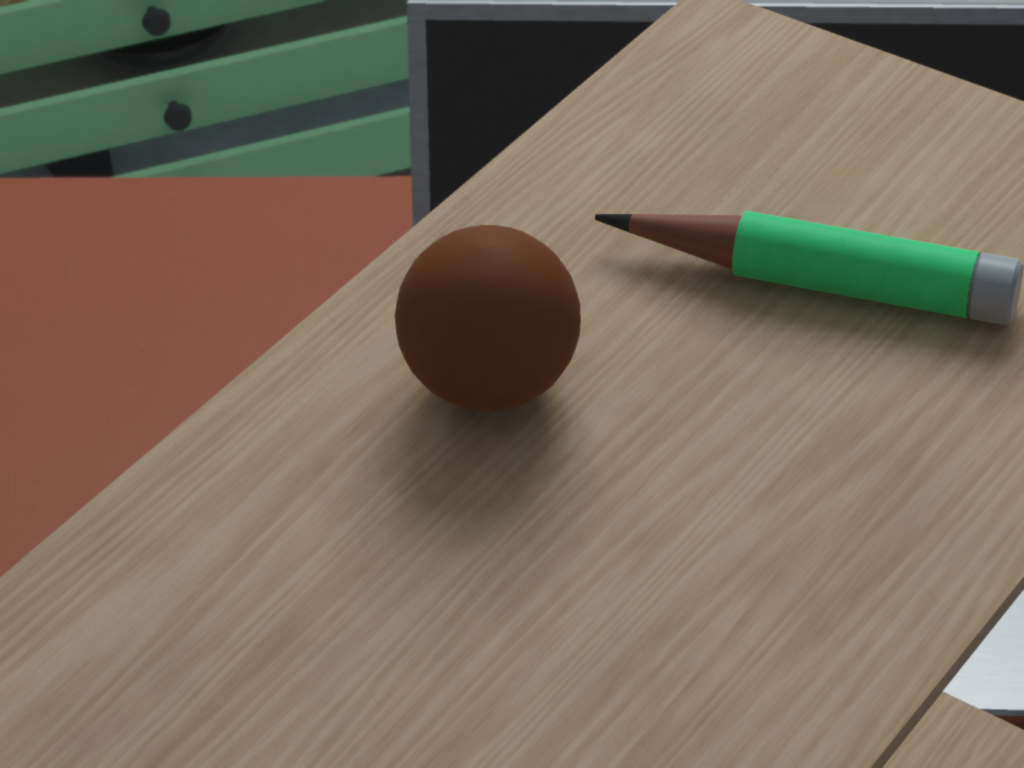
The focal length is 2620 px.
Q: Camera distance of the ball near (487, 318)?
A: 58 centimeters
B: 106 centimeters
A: A
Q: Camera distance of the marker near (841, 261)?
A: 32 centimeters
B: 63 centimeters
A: B
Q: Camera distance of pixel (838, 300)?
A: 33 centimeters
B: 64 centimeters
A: B
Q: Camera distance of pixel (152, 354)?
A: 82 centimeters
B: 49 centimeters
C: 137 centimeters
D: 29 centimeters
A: C
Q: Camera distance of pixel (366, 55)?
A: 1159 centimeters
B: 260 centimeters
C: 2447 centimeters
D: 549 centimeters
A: B
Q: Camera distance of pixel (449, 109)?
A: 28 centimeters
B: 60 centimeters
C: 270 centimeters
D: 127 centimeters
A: D
